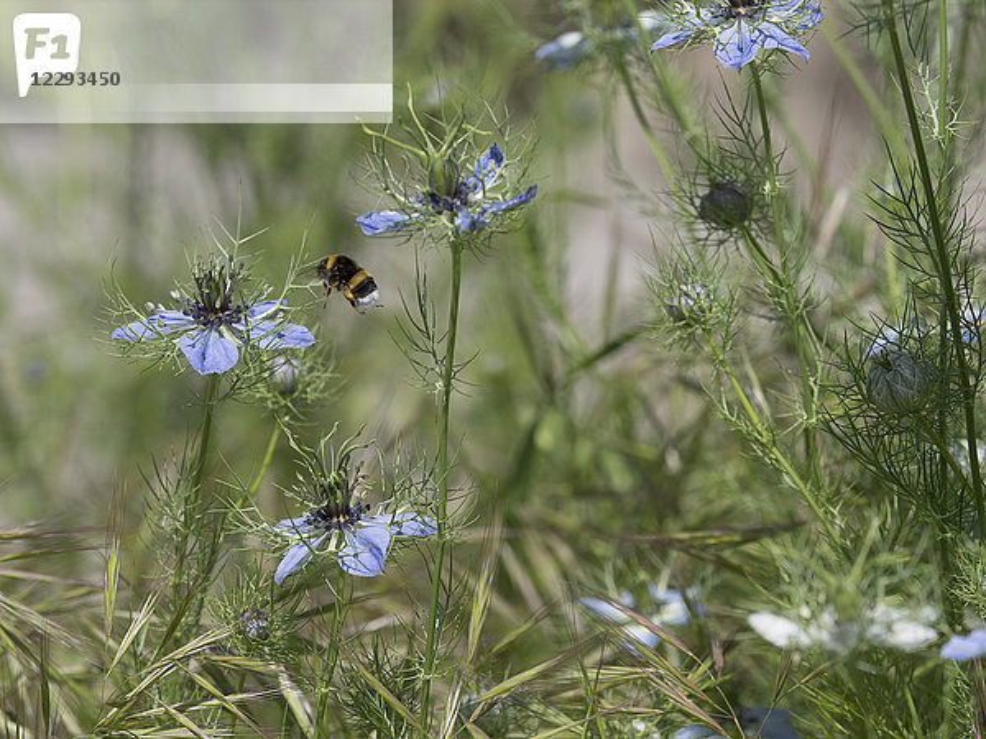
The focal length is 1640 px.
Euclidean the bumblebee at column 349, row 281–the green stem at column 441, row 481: 8 centimeters
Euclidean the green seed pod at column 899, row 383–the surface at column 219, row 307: 14 centimeters
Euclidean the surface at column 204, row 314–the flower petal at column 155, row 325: 1 centimeter
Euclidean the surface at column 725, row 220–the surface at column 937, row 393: 6 centimeters
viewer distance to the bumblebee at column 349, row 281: 38 centimeters
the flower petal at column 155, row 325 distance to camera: 34 centimeters
